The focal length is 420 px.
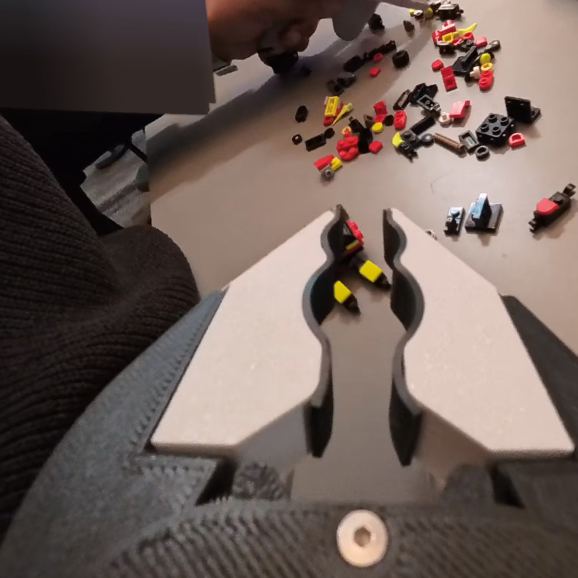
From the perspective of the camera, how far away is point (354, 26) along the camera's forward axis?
0.326 m

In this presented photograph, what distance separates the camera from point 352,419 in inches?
7.67

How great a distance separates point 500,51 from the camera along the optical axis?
25.5 cm

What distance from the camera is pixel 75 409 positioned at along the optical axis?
224mm

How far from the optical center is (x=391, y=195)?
247mm

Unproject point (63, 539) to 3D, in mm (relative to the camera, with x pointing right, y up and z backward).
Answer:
(-27, -31, -63)

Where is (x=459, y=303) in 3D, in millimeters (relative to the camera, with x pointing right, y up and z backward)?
(38, -3, -87)

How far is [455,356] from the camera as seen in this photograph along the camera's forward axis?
0.248 feet

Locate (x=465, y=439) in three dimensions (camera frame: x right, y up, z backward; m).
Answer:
(0.028, -0.023, -0.064)

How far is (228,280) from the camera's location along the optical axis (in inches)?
11.44

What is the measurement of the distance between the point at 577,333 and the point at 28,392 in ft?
0.786

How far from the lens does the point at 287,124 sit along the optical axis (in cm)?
35.0

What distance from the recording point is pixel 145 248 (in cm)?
32.8
